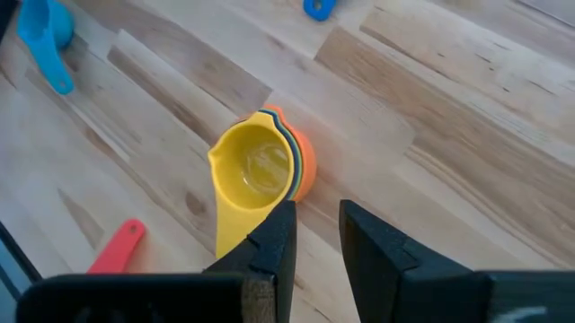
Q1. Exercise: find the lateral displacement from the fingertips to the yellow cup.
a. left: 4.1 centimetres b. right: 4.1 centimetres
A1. a

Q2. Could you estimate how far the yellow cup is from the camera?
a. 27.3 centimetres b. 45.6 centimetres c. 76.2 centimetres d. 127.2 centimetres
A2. a

